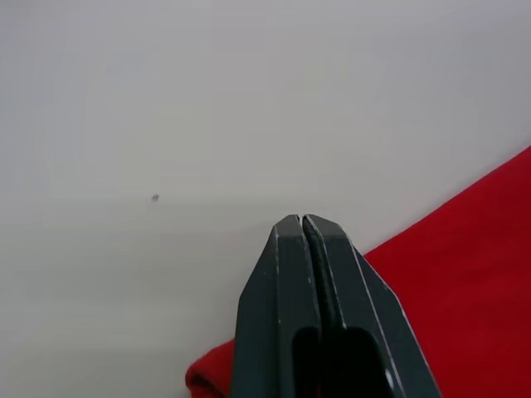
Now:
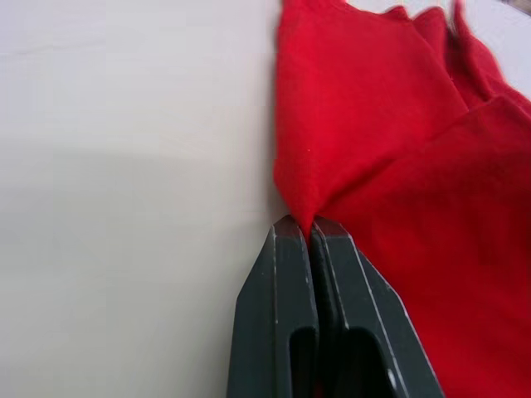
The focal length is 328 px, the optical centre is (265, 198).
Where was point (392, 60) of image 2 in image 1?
out of view
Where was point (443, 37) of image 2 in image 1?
out of view
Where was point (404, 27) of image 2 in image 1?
out of view
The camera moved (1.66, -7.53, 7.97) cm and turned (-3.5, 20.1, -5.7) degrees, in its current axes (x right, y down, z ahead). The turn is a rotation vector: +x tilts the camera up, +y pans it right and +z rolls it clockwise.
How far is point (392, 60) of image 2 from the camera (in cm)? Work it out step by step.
Match in image 1: out of view, so can't triangulate
Estimated depth ~ 17.9 cm
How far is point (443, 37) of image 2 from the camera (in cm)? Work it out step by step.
Match in image 1: out of view, so can't triangulate
Estimated depth ~ 21.1 cm
